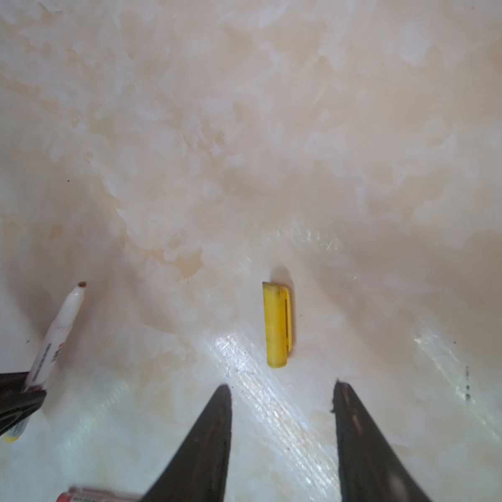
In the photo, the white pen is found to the left of the gripper.
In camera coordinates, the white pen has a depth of 169 mm.
